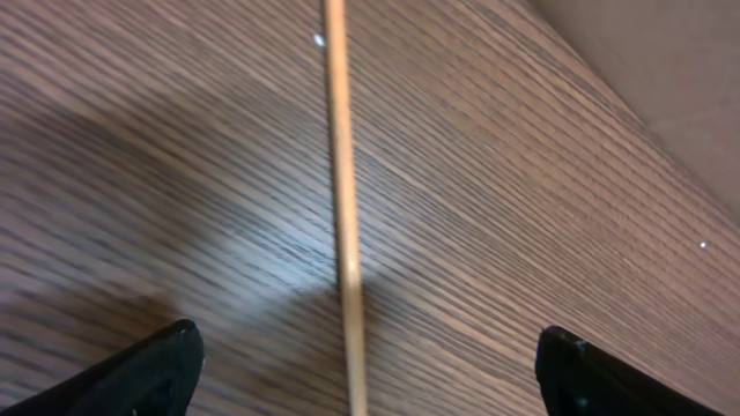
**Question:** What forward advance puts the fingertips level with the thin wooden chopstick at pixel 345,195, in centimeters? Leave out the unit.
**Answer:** 5.9

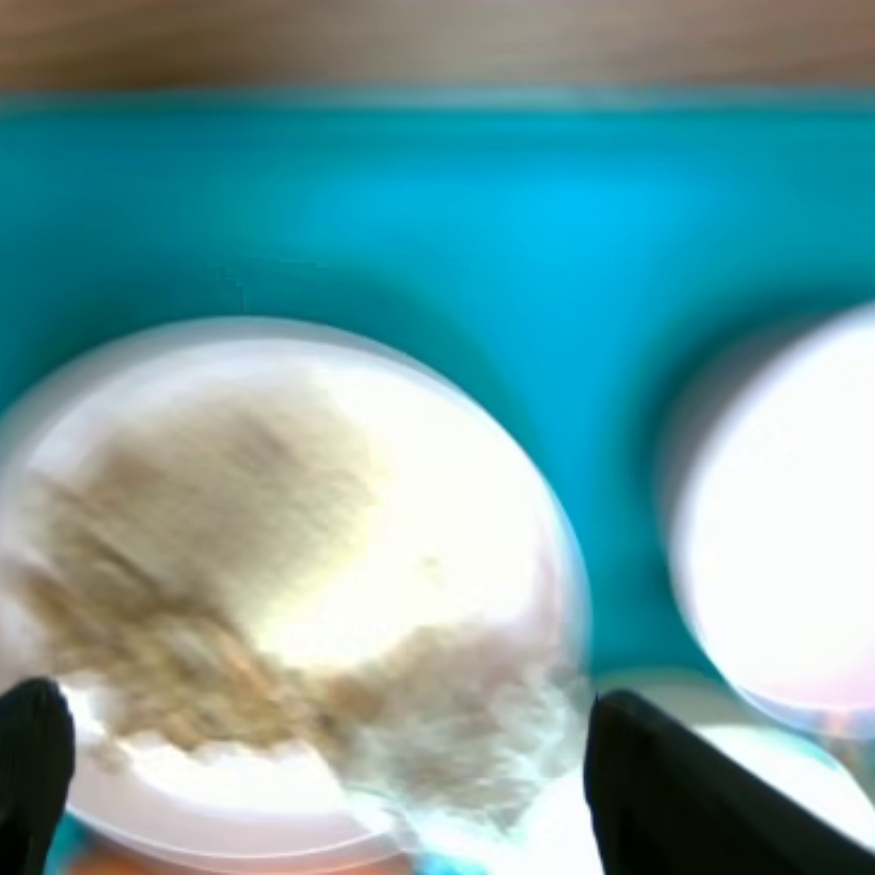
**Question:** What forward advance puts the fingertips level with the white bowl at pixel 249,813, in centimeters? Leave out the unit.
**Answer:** 11.7

